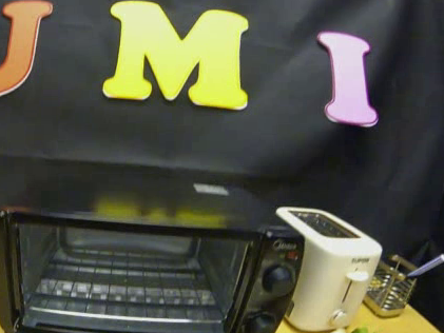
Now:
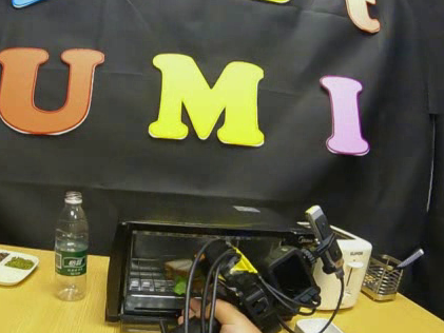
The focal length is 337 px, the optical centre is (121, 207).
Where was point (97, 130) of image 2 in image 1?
[42, 90]
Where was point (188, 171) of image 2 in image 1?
[151, 138]
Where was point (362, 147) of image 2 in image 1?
[369, 116]
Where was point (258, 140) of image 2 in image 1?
[240, 102]
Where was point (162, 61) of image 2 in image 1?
[122, 9]
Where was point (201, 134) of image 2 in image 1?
[169, 93]
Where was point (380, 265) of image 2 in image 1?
[388, 270]
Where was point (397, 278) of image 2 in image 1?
[408, 289]
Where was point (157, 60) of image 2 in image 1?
[116, 9]
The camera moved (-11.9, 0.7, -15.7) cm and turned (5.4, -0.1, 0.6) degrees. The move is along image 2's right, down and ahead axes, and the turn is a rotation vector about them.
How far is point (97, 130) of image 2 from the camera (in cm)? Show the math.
In image 1: (42, 90)
Lens distortion: too large to triangulate
Depth ≈ 88.5 cm
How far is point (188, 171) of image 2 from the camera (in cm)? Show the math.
In image 1: (151, 138)
Lens distortion: too large to triangulate
Depth ≈ 89.5 cm
